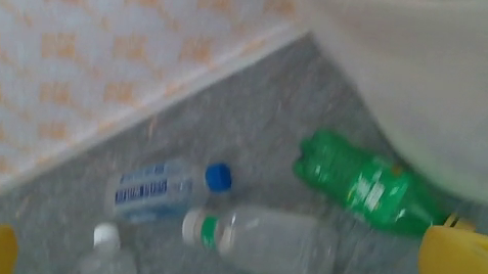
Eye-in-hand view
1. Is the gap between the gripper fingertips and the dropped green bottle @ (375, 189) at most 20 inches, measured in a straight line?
yes
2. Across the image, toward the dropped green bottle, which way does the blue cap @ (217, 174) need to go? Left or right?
right
